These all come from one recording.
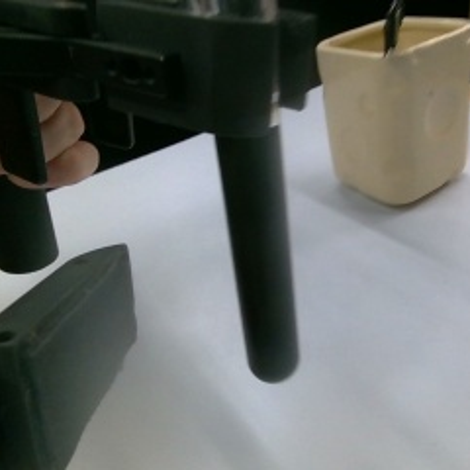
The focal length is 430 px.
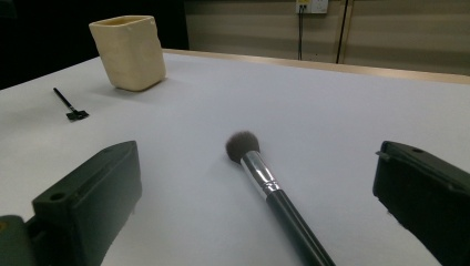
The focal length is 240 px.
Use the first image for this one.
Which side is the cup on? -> right
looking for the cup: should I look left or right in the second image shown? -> left
